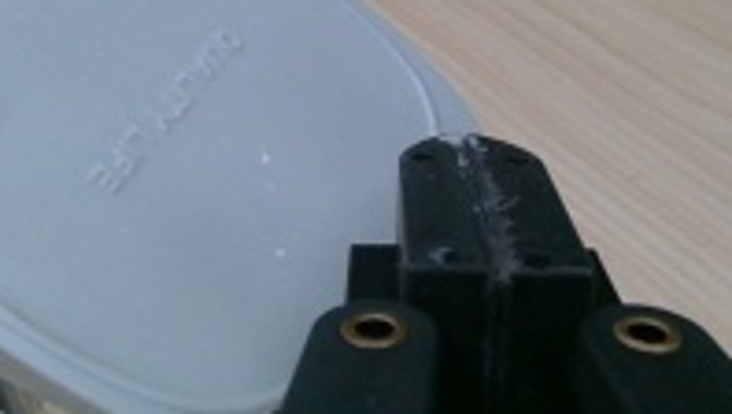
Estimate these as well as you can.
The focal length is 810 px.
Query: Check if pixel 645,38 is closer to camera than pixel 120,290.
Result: No.
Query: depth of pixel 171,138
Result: About 0.105 m from the camera.
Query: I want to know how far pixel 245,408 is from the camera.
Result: 0.093 m.
